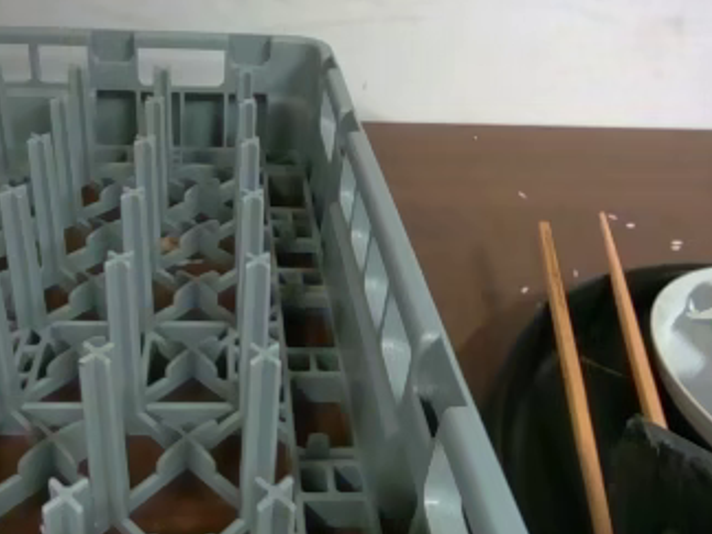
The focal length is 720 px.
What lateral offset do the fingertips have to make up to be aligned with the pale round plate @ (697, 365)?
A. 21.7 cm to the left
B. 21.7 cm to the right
B
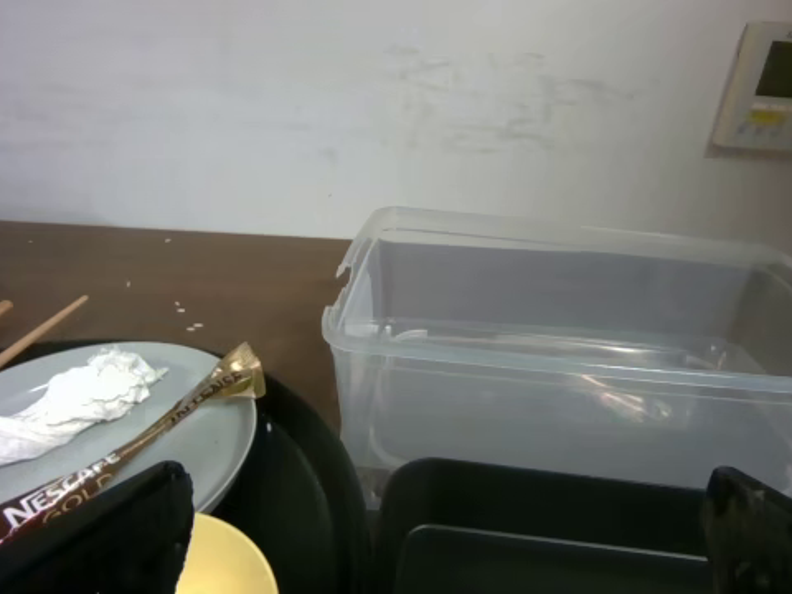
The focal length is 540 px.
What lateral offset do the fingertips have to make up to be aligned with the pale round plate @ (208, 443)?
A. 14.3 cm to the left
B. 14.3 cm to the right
A
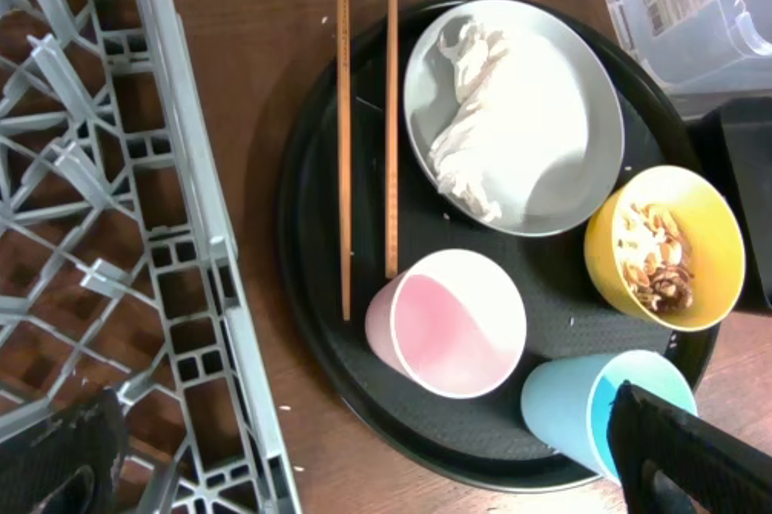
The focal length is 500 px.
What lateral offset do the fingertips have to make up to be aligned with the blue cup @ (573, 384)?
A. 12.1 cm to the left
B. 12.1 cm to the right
B
